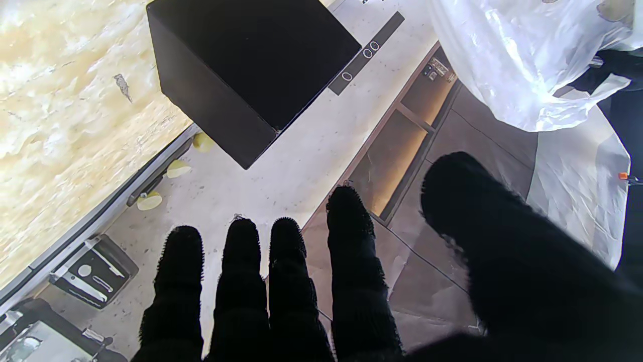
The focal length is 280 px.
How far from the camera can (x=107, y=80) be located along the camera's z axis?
251 millimetres

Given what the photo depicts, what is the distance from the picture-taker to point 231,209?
22.39 inches

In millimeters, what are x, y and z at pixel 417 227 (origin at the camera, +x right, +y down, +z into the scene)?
(258, 112, 653)

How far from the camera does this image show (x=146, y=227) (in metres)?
0.541

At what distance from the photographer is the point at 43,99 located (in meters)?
0.209

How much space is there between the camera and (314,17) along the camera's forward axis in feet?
0.888

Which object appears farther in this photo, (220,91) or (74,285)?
(74,285)

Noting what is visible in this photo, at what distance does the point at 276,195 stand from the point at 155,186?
0.247 meters

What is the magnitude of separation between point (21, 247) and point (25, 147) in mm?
223

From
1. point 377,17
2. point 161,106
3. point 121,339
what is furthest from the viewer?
point 377,17

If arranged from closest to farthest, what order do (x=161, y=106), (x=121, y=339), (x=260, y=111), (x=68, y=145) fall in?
(x=260, y=111)
(x=68, y=145)
(x=161, y=106)
(x=121, y=339)

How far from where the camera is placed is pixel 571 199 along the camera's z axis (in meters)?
0.877

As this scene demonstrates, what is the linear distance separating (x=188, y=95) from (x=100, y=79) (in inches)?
3.11

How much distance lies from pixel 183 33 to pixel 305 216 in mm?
426

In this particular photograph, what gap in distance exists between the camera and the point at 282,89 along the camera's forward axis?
0.244 metres

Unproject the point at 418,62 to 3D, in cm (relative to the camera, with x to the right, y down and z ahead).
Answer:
(35.4, -38.3, 89.2)

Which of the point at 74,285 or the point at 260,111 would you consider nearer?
the point at 260,111

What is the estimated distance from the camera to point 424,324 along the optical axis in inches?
23.52

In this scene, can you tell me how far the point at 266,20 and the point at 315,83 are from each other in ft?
0.232

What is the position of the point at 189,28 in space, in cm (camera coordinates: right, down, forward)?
(-9.7, -12.3, 22.2)

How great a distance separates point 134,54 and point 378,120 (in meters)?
0.613

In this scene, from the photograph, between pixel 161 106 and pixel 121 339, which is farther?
pixel 121 339

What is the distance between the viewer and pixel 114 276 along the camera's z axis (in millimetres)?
511
